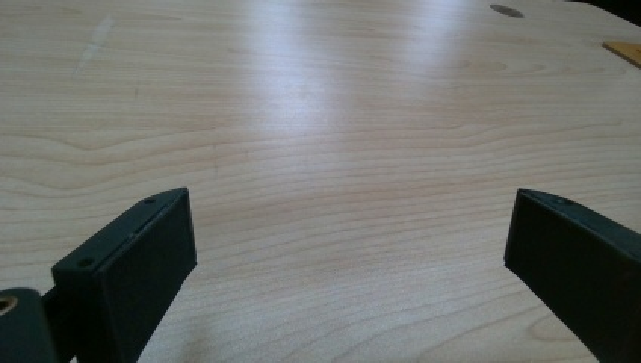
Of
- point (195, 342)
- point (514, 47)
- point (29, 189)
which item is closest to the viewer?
point (195, 342)

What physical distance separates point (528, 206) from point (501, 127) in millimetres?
171

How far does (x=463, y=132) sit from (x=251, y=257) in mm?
166

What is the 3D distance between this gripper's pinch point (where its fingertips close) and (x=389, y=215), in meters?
0.05

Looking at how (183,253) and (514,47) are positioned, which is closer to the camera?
(183,253)

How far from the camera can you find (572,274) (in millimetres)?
73

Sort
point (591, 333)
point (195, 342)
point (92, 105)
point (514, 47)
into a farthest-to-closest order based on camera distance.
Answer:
1. point (514, 47)
2. point (92, 105)
3. point (195, 342)
4. point (591, 333)

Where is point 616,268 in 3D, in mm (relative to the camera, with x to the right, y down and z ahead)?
(57, 17, 63)

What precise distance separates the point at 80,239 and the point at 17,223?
2.5 centimetres

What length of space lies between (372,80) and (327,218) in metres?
0.14

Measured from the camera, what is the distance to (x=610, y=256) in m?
0.06

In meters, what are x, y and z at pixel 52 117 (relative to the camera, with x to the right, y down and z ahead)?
(-0.138, -0.033, 0.167)

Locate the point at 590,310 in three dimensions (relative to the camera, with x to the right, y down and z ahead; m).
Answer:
(0.057, 0.027, 0.069)

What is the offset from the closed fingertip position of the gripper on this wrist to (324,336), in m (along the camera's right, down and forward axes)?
(-0.008, 0.047, 0.002)

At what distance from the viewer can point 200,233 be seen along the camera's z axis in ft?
0.44

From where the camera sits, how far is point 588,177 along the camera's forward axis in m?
0.21

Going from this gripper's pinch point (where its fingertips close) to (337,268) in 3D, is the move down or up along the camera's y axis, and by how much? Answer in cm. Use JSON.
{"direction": "down", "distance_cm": 2.8}

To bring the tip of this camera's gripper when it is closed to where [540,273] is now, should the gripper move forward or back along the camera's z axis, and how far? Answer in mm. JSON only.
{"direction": "back", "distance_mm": 31}

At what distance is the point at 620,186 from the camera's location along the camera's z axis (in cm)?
20.8

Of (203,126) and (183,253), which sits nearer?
(183,253)

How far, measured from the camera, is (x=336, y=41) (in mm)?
288

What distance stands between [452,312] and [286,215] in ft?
0.26

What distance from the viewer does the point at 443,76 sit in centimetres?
27.4

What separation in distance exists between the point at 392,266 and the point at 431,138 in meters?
0.10

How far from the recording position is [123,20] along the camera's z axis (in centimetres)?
25.0

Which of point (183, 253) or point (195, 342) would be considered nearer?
point (183, 253)

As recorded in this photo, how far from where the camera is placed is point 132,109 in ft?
0.59
